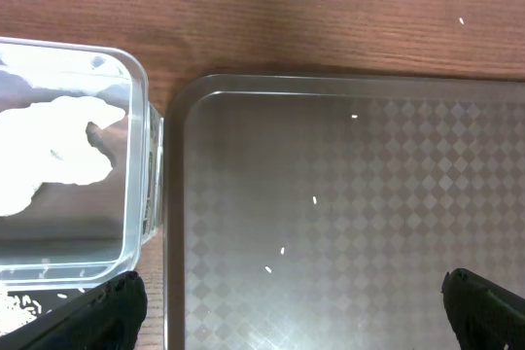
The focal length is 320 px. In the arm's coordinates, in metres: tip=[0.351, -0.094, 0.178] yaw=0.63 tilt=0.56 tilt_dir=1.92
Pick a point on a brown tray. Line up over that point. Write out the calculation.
Brown tray: pixel (439, 164)
Where the gripper would land: (254, 229)
Error right in the image ≈ 0.178 m
Error up in the image ≈ 0.062 m
Image right, in the arm's axes = (cos(yaw), sin(yaw)) = (cos(0.63), sin(0.63)) = (0.808, 0.589)
Image up, in the arm's axes = (-sin(yaw), cos(yaw)) = (-0.589, 0.808)
Move = error right × image right + error up × image up = 0.178 × (0.808, 0.589) + 0.062 × (-0.589, 0.808) = (0.107, 0.155) m
Goal = tip + move = (0.351, -0.094) + (0.107, 0.155) = (0.458, 0.061) m
Length of the move = √(0.107² + 0.155²) = 0.188 m
Already lined up (within 0.02 m)? 0.188 ≥ 0.02, so no
